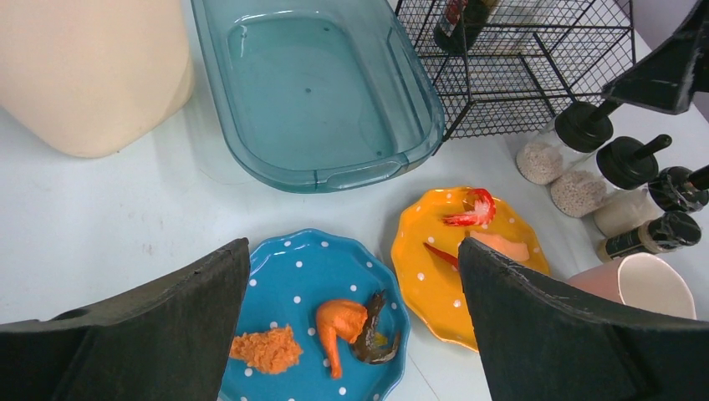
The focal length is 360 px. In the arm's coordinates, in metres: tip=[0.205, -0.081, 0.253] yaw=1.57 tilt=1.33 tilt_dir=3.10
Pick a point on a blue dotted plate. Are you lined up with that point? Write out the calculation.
Blue dotted plate: at (313, 267)
Where the gripper would land if lowered straight down: (312, 324)
Offset right in the picture ≈ -0.001 m
Offset up in the picture ≈ 0.058 m
Picture right, in the arm's axes = (cos(yaw), sin(yaw)) = (cos(1.57), sin(1.57)) = (0.001, 1.000)
Picture up, in the arm's axes = (-sin(yaw), cos(yaw)) = (-1.000, 0.001)
Move = offset right × picture right + offset up × picture up = -0.001 × (0.001, 1.000) + 0.058 × (-1.000, 0.001) = (-0.058, -0.001) m
New position = tip + move = (0.205, -0.081) + (-0.058, -0.001) = (0.147, -0.082) m
Length of the move = √((-0.058)² + (-0.001)²) = 0.058 m
Lined up (within 0.02 m)? 0.058 ≥ 0.02, so no
